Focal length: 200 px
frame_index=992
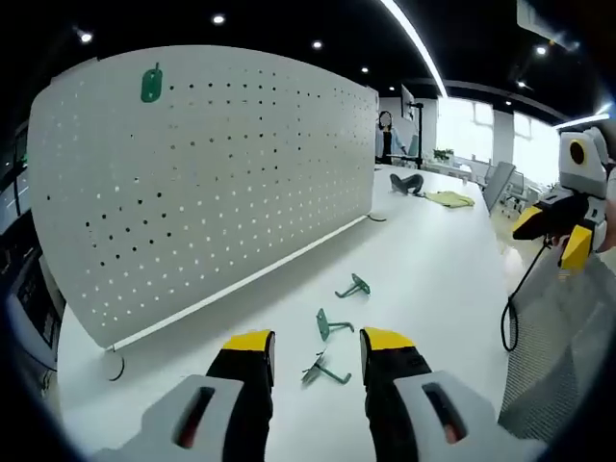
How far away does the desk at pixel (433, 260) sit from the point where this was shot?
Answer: The distance from the camera to the desk at pixel (433, 260) comes out to 14.6 inches.
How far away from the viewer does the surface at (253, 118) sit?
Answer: Looking through the camera, the surface at (253, 118) is about 9.6 inches away.
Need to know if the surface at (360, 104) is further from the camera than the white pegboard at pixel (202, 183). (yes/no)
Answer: Yes
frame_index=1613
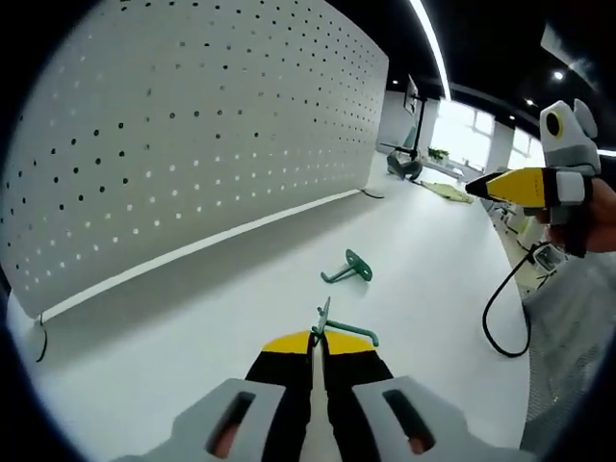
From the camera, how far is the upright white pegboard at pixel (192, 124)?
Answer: The range from the camera to the upright white pegboard at pixel (192, 124) is 5.9 inches.
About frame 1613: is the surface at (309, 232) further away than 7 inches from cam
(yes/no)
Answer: Yes
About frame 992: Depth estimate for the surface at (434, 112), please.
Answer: The scene depth at the surface at (434, 112) is 158.4 inches.
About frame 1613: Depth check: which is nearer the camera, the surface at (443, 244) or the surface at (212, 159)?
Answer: Of the surface at (443, 244) and the surface at (212, 159), the camera is closer to the surface at (212, 159).
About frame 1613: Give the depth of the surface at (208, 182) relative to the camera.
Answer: The surface at (208, 182) appears at a camera distance of 7.7 inches.
